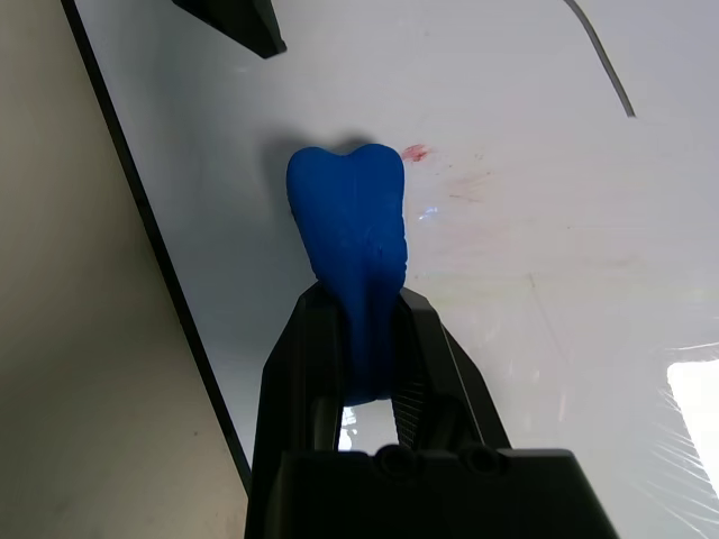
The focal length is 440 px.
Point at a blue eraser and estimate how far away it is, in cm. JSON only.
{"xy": [345, 197], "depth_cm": 12.2}
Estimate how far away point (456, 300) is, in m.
0.156
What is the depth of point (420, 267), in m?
0.155
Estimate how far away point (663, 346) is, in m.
0.156
